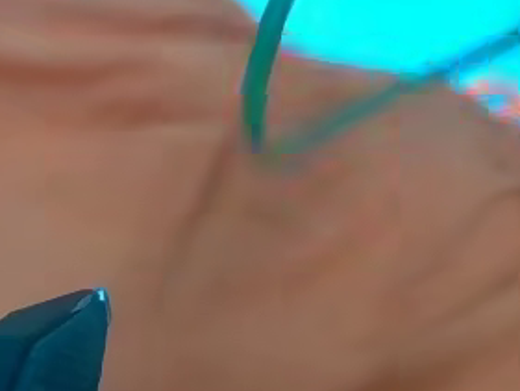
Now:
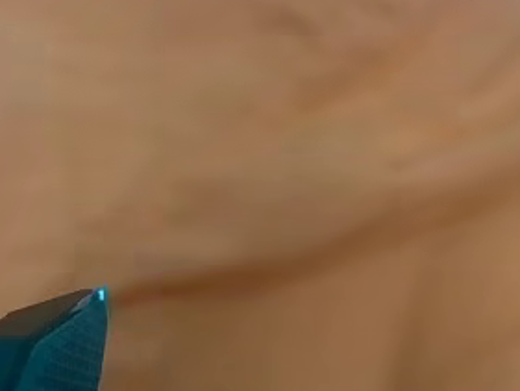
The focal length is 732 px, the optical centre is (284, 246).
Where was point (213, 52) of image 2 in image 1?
[210, 249]
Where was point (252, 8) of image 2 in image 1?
[243, 211]
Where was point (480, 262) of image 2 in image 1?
out of view
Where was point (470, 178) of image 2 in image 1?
[421, 359]
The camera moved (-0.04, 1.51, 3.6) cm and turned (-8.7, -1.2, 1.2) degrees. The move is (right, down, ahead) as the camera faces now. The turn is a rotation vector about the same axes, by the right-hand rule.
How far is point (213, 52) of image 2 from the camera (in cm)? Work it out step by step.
Match in image 1: (210, 249)
Lens distortion: small
Without the rotation = (210, 249) rotated by (8.7, 1.2, -1.2) degrees = (224, 139)
Shift in y = 139 − 52 = 87 px
Pixels from centre = 139 − 246 = -107 px
Depth = (focal length × move down − pixels from centre × move ahead) ÷ shift = (732 × 1.51 − (-107) × 3.6) ÷ 87 = (1105.32 − (-385.2)) ÷ 87 = 1490.52 ÷ 87 = 17.1 cm
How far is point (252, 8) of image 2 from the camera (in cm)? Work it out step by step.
Match in image 1: (243, 211)
Lens distortion: small
Without the rotation = (243, 211) rotated by (8.7, 1.2, -1.2) degrees = (256, 99)
Shift in y = 99 − 8 = 91 px
Pixels from centre = 99 − 246 = -147 px
Depth = (focal length × move down − pixels from centre × move ahead) ÷ shift = (732 × 1.51 − (-147) × 3.6) ÷ 91 = (1105.32 − (-529.2)) ÷ 91 = 1634.52 ÷ 91 = 18.0 cm
